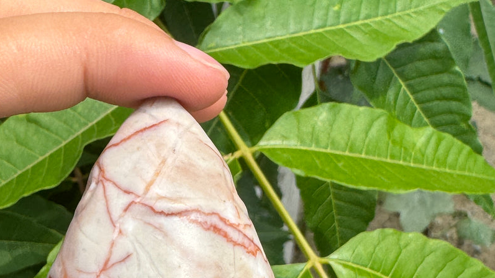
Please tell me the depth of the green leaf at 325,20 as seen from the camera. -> 238 mm
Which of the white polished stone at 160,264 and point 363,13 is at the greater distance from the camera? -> point 363,13
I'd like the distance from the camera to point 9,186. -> 237 mm
